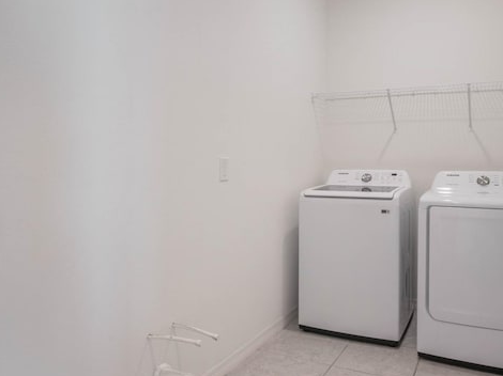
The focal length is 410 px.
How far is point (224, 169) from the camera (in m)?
1.993
